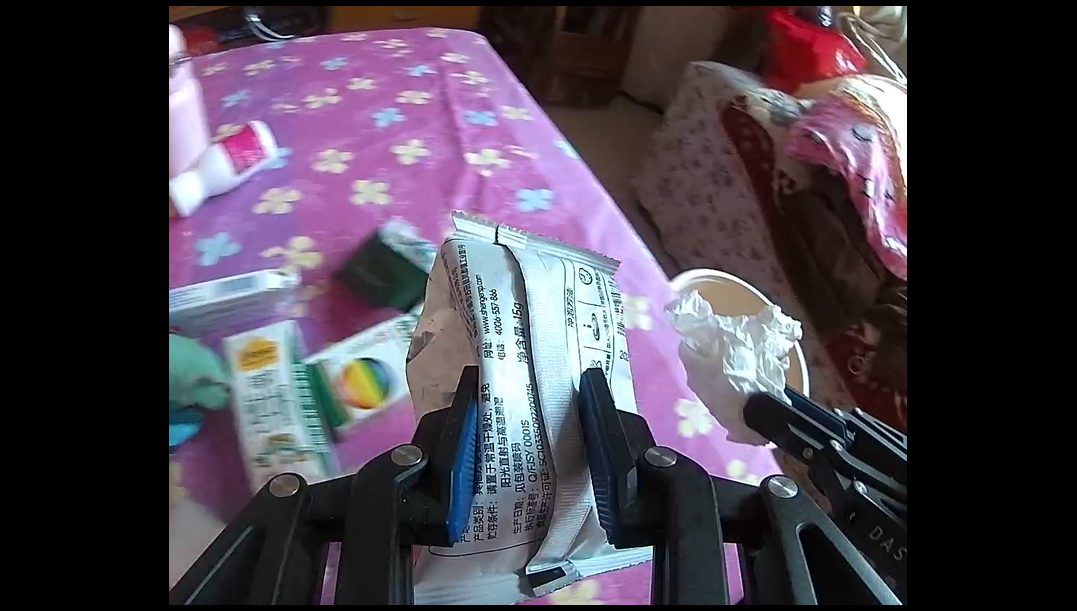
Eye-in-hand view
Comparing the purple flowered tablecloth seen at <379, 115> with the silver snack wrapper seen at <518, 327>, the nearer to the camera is the silver snack wrapper.
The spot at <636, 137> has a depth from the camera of 56.2 inches.
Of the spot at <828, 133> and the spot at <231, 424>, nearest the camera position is the spot at <231, 424>.
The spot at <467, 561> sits 3.4 inches from the camera.
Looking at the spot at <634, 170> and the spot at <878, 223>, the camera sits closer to the spot at <878, 223>.
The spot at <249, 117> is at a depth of 14.0 inches.
